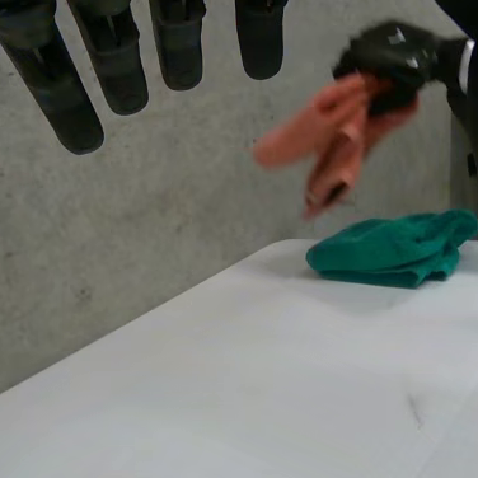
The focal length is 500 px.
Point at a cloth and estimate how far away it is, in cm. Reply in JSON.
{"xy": [404, 252], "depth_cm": 63.3}
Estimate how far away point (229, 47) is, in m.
0.933
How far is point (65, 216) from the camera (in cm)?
71.6
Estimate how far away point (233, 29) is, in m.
0.935
